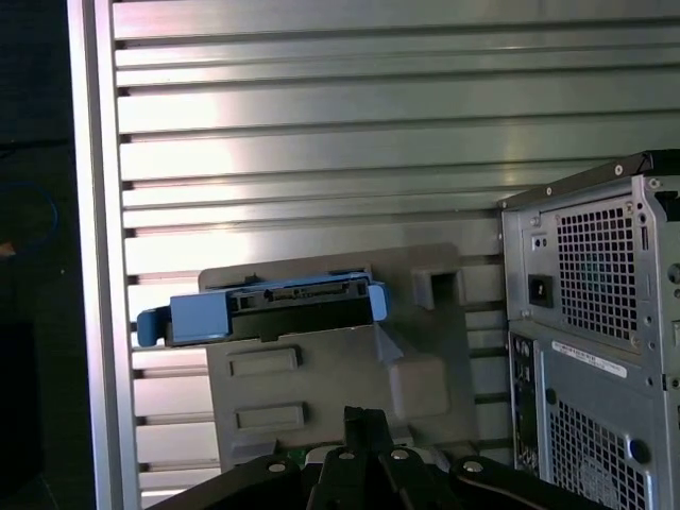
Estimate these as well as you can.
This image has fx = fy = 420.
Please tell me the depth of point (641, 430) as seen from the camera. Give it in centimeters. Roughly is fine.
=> about 20 centimeters
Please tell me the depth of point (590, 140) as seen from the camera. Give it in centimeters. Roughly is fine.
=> about 36 centimeters
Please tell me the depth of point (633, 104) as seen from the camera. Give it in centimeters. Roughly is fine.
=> about 36 centimeters
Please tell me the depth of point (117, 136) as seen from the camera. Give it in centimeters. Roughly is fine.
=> about 35 centimeters
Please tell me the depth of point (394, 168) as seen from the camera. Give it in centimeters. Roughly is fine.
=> about 36 centimeters
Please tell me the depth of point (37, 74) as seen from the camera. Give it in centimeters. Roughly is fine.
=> about 117 centimeters
